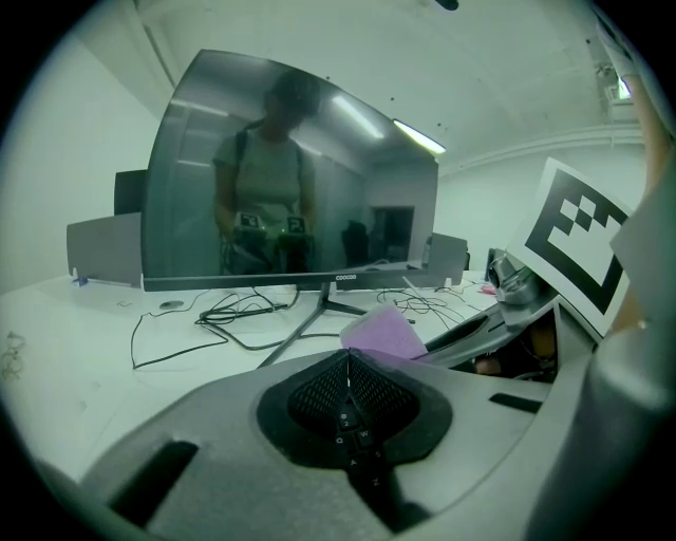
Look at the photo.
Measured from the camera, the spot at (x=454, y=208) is 285 cm away.
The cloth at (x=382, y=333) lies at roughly 13 cm from the camera.
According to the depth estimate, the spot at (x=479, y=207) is 240 cm from the camera.
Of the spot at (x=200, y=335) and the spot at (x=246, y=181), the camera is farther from the spot at (x=200, y=335).
